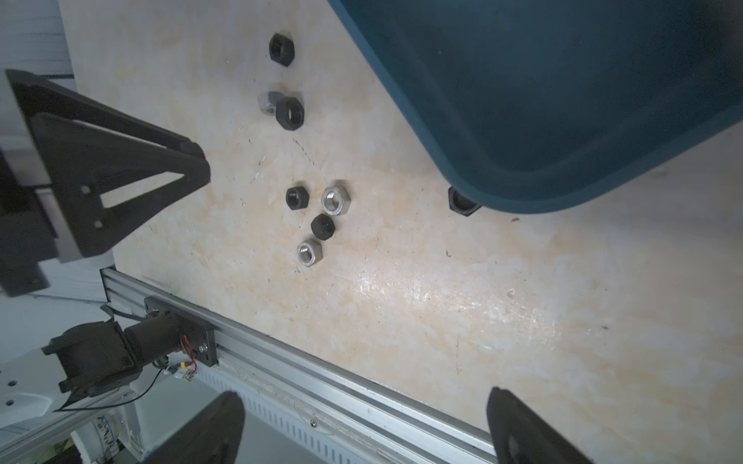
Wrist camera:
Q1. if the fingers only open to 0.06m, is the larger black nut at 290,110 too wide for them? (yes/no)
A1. No.

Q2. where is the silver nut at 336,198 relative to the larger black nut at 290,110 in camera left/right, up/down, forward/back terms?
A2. Right 0.04m, down 0.07m, forward 0.01m.

